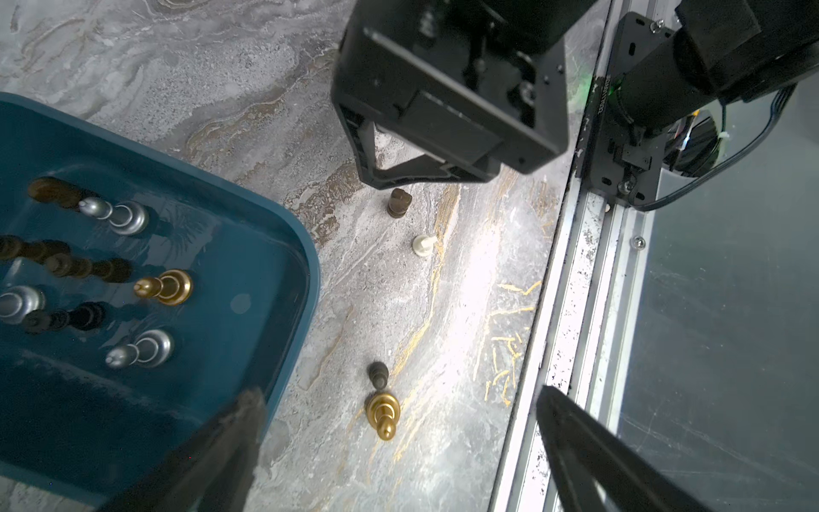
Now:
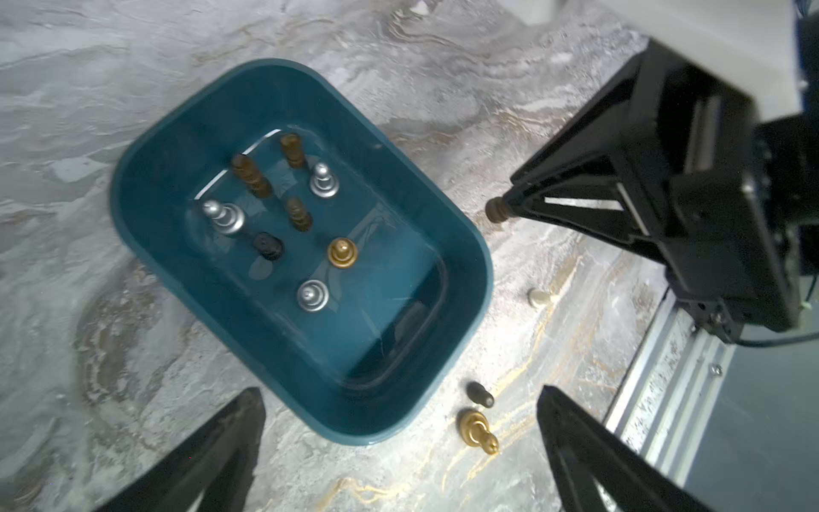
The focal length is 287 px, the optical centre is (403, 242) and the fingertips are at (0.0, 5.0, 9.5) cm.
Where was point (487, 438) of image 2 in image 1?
[382, 424]
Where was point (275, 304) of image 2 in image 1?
[113, 374]
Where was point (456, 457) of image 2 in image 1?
[376, 446]
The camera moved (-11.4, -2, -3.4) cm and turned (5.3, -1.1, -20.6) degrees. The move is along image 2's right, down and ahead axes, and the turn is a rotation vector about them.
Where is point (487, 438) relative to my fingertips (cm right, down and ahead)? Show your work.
Match in image 1: (382, 424)
Lens distortion: small
Without the rotation = (382, 424) rotated by (-5.3, 1.1, 20.6) degrees = (315, 443)
Disparity in x = 315 - 487 = -172 px
Pixels from centre = 315 - 403 = -88 px
Depth = (focal length * move right - pixels from centre * move ahead) / disparity = (287 * (-11.4) - (-88) * (-3.4)) / (-172) = (-3271.8 - 299.2) / (-172) = -3571 / (-172) = 20.8 cm
Right of the camera: about 6.1 cm
Down from the camera: about 13.3 cm
Offset = (right, down, depth) - fingertips = (6.1, 13.3, 20.8) - (0.0, 5.0, 9.5) = (6.1, 8.3, 11.3) cm
Between the fingers? no
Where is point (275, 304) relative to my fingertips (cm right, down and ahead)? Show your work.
Match in image 1: (113, 374)
Lens distortion: small
Without the rotation = (113, 374) rotated by (-5.3, 1.1, 20.6) degrees = (83, 291)
Disparity in x = 83 - 275 = -192 px
Pixels from centre = 83 - 403 = -320 px
Depth = (focal length * move right - pixels from centre * move ahead) / disparity = (287 * (-11.4) - (-320) * (-3.4)) / (-192) = (-3271.8 - 1088) / (-192) = -4359.8 / (-192) = 22.7 cm
Right of the camera: about -10.2 cm
Down from the camera: about 4.6 cm
Offset = (right, down, depth) - fingertips = (-10.2, 4.6, 22.7) - (0.0, 5.0, 9.5) = (-10.2, -0.4, 13.2) cm
Between the fingers? no
